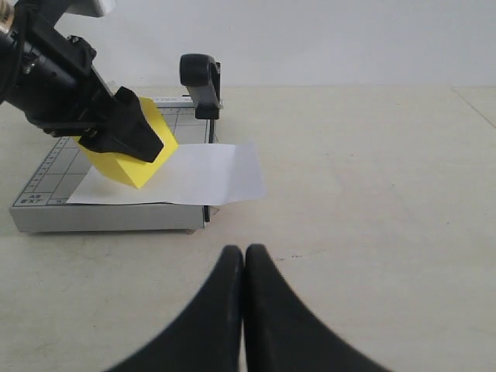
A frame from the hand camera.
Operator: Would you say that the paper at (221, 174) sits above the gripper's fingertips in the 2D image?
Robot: Yes
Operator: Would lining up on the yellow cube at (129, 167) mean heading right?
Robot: No
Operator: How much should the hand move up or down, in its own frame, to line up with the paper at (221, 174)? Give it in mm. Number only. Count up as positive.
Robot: -69
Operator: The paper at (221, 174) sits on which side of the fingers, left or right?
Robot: left
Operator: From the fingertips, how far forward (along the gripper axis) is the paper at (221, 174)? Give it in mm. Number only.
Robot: 271
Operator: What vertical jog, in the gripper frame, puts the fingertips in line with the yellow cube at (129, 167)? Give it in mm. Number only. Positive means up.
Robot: -44
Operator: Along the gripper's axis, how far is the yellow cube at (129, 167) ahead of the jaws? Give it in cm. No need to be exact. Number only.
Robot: 23
